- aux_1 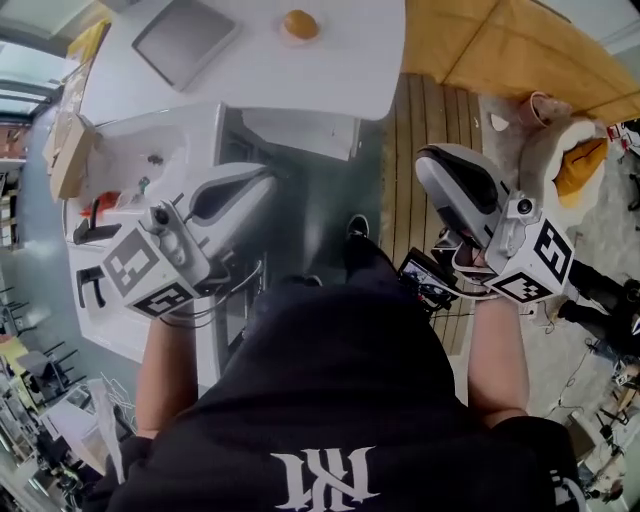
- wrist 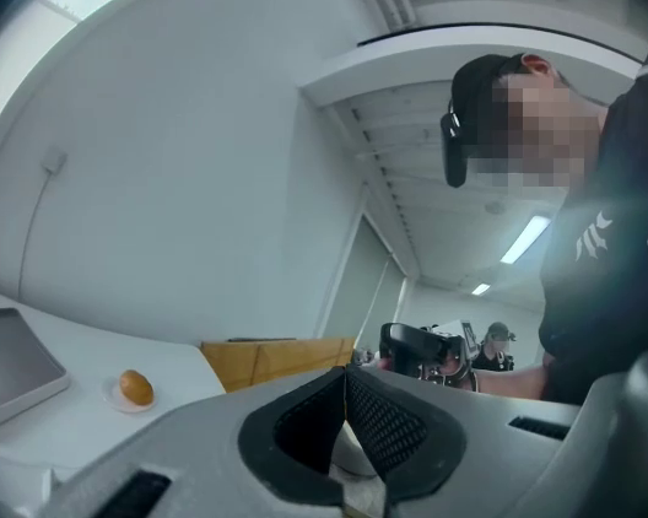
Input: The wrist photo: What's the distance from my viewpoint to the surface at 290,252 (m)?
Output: 1.14
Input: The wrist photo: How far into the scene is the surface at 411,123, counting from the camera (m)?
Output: 1.11
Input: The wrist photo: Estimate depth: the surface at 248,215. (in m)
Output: 0.88
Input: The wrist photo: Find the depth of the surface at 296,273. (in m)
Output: 1.21
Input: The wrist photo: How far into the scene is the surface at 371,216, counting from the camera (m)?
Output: 2.18
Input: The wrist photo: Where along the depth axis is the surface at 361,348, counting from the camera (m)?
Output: 2.96
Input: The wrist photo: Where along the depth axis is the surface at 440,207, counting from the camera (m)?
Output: 1.87
